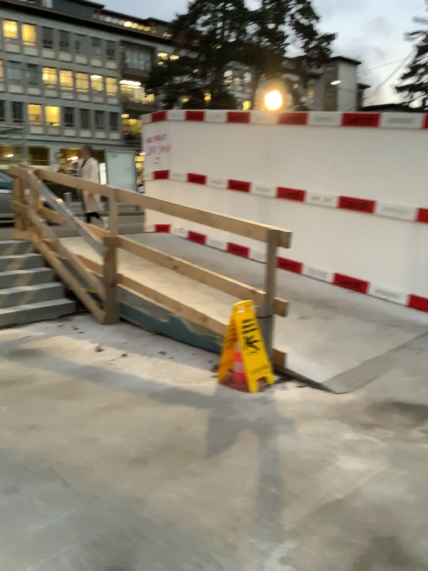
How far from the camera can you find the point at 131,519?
6.79ft

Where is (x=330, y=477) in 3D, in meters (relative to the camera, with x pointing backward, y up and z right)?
(-2.36, -0.99, 0.58)

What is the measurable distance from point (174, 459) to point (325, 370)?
1570 millimetres

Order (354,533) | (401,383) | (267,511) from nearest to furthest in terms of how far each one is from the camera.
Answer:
(354,533)
(267,511)
(401,383)

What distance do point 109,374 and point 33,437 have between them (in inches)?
41.3

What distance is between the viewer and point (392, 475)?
2385mm

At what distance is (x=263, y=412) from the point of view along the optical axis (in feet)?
10.0

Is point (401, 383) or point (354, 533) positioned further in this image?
point (401, 383)

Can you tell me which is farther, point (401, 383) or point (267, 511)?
point (401, 383)

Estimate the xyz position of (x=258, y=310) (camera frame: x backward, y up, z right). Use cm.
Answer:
(-359, -23, 35)

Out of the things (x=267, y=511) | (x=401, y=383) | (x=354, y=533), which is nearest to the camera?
(x=354, y=533)

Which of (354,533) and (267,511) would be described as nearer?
(354,533)

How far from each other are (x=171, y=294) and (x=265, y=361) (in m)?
1.62

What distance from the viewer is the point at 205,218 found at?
4.12 m

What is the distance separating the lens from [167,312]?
4.88m

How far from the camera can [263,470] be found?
2.42 meters

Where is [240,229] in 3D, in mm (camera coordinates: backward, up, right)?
(-3775, 394, 221)

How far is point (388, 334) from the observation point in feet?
14.5

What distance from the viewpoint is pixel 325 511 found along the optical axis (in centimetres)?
212

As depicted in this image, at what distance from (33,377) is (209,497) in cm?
214

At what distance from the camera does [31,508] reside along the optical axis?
2.15m

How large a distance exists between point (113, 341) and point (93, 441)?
2047 mm

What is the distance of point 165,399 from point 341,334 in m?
1.87
